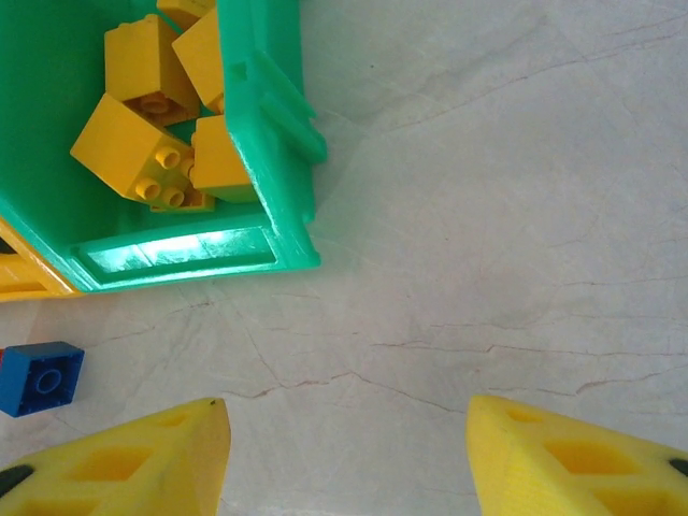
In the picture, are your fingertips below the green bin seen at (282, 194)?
Yes.
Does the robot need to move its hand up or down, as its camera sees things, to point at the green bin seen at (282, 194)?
It's up.
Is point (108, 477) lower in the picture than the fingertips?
Yes.
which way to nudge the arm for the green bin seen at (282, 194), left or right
Left!
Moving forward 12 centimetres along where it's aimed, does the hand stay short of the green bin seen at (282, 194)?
No
